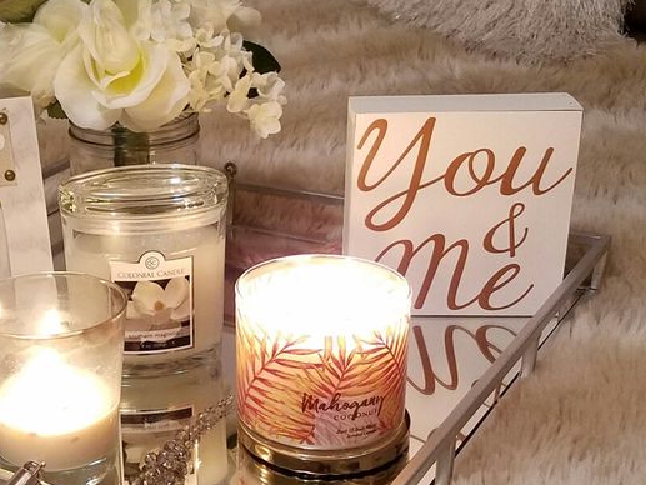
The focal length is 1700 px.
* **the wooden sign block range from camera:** 111.1 centimetres
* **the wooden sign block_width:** 15.2 centimetres
